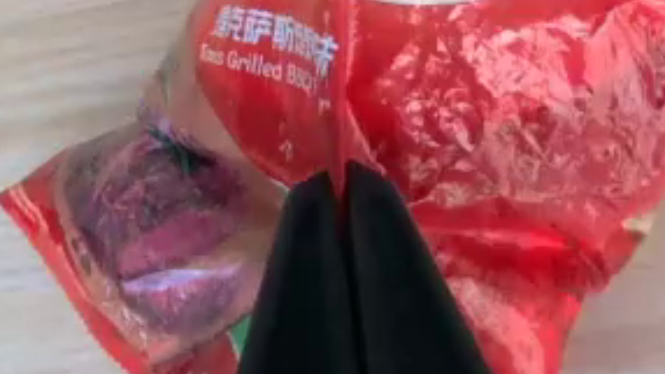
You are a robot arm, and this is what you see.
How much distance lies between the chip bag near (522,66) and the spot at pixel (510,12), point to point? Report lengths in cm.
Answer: 0.9 centimeters.
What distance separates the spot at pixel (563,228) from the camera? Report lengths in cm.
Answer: 14.9 centimeters.
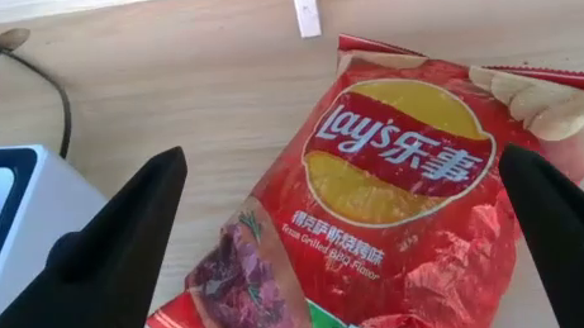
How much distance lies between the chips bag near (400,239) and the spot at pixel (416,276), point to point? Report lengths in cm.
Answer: 1.5 centimeters.
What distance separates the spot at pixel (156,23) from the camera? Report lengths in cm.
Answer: 42.6 centimeters.
